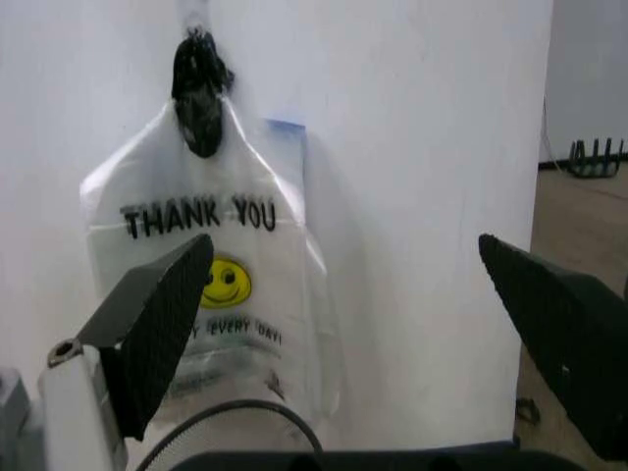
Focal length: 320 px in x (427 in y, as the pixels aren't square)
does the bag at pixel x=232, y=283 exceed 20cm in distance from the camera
yes
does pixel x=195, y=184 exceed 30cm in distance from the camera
yes
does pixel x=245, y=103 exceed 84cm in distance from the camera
no
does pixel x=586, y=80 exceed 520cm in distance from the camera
no
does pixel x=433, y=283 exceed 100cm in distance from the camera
no
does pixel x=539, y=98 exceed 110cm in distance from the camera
no
